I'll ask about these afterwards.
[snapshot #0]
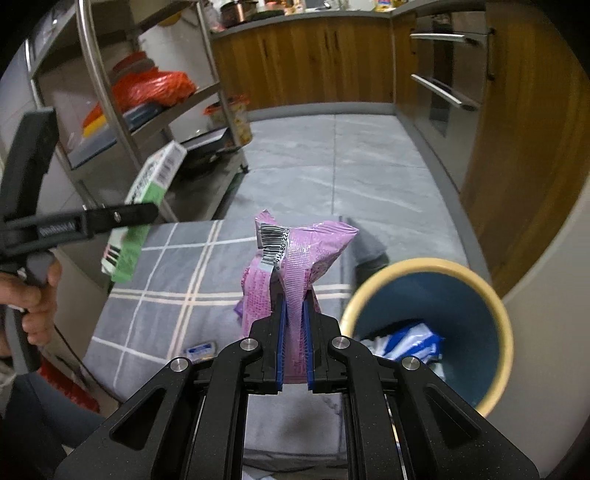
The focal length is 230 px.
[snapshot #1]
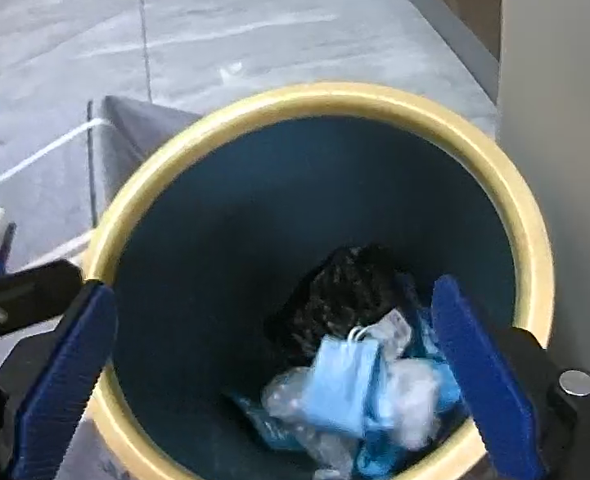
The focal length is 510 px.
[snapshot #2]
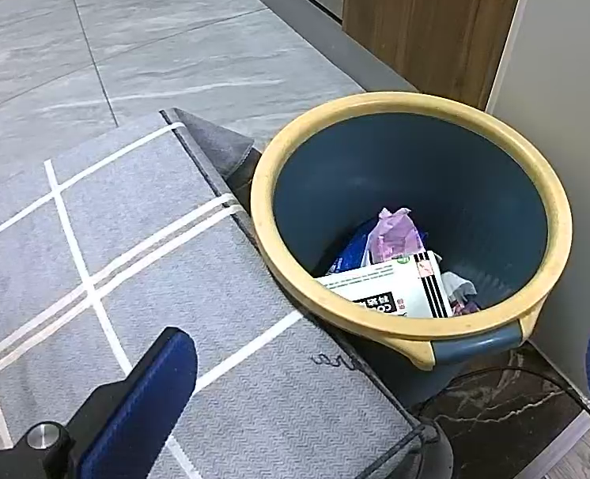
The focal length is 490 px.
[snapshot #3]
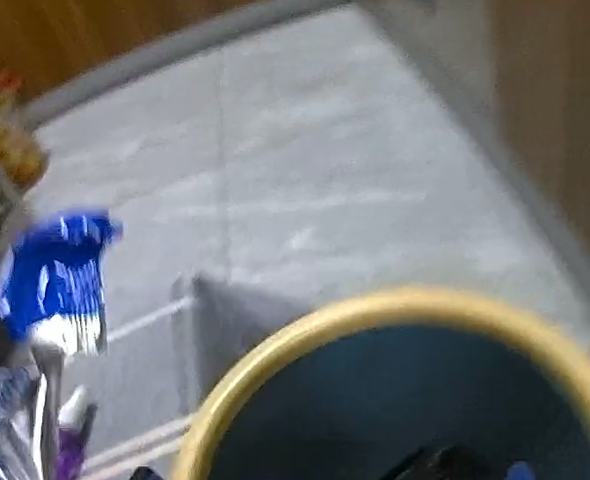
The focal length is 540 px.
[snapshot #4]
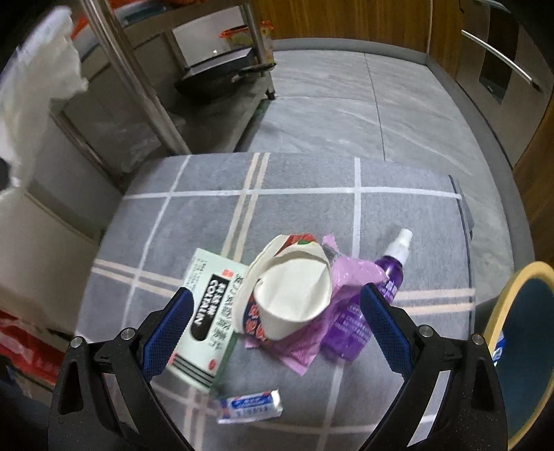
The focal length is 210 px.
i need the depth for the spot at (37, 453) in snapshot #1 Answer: Somewhere near 6.9 centimeters.
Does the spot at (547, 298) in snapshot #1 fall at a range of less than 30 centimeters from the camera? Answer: yes
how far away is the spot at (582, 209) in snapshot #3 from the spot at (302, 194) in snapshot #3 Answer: Best guess: 49.4 centimeters.
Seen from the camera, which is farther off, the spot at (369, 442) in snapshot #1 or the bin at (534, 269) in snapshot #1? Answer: The spot at (369, 442) in snapshot #1 is further.
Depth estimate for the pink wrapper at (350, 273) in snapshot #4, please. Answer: That's 13.6 centimeters.
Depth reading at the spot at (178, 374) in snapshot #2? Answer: Roughly 10.7 centimeters.
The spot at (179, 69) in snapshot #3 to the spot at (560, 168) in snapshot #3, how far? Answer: Straight line: 131.9 centimeters.
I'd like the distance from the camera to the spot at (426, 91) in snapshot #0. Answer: 69.3 centimeters, roughly.
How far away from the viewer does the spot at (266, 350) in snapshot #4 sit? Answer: Roughly 16.5 centimeters from the viewpoint.
